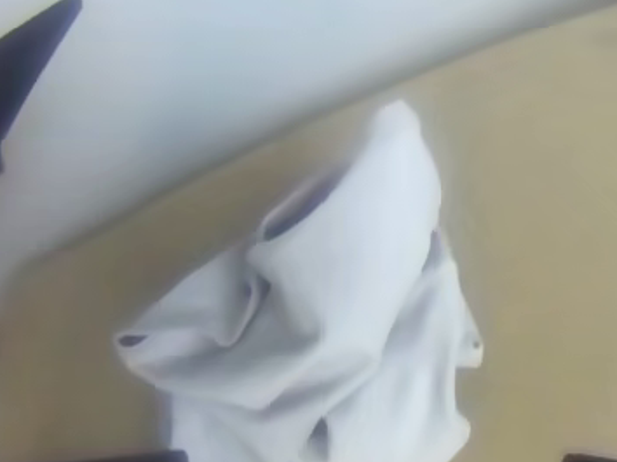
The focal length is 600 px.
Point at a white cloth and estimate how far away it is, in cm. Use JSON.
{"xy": [305, 342], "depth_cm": 29.3}
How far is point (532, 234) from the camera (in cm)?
36.5
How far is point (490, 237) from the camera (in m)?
0.382
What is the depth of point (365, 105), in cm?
52.6
